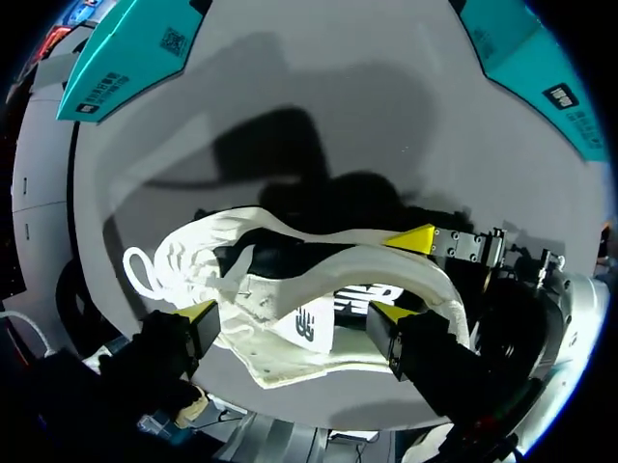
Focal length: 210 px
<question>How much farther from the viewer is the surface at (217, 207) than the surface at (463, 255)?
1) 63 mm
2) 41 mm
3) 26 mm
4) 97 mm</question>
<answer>4</answer>
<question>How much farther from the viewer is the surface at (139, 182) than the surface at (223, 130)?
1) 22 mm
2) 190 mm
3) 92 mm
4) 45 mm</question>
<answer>4</answer>
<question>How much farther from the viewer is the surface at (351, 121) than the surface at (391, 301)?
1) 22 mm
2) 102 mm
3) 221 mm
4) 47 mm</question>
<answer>1</answer>
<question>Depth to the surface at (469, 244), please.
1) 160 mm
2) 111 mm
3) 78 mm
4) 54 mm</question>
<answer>2</answer>
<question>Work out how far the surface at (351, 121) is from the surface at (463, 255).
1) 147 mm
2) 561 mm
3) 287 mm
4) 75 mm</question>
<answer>1</answer>
